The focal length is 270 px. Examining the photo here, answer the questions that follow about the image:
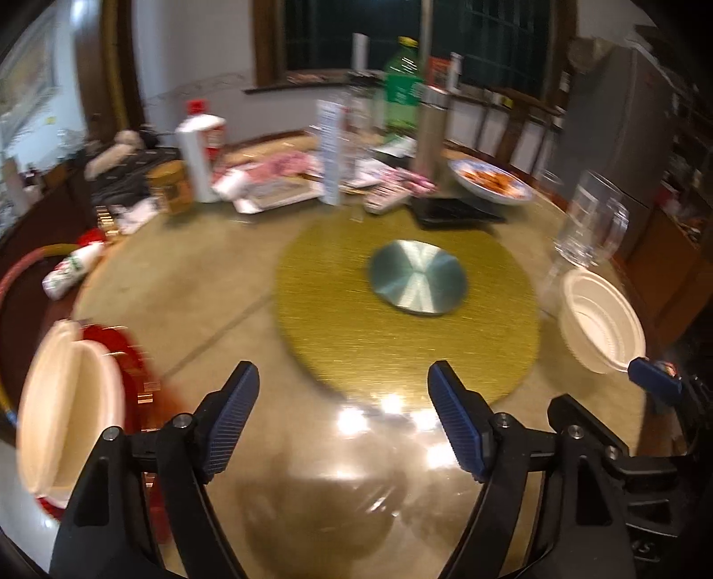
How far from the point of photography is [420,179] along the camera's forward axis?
471 millimetres

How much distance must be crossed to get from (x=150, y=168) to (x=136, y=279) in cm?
31.6

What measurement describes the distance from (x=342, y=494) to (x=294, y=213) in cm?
39.7

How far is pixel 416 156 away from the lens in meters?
0.475

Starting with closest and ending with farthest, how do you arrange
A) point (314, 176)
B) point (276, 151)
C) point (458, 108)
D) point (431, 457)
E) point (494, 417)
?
point (494, 417)
point (431, 457)
point (314, 176)
point (276, 151)
point (458, 108)

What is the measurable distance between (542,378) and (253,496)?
12.26 inches

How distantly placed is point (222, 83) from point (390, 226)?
159.1 cm

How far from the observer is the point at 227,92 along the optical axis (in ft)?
3.979

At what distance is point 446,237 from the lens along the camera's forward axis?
0.371 metres

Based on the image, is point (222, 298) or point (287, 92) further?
point (287, 92)

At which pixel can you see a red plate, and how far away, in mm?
[120, 352], 173 mm

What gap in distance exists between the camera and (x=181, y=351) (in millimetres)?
264

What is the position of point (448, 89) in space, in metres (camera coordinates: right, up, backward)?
(0.601, 1.148, -1.170)

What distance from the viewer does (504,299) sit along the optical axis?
293mm

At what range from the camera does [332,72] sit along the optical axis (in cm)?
124.3

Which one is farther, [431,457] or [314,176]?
[314,176]

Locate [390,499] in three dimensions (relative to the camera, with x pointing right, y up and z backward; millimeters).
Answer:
(38, -169, -172)

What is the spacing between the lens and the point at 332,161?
363mm
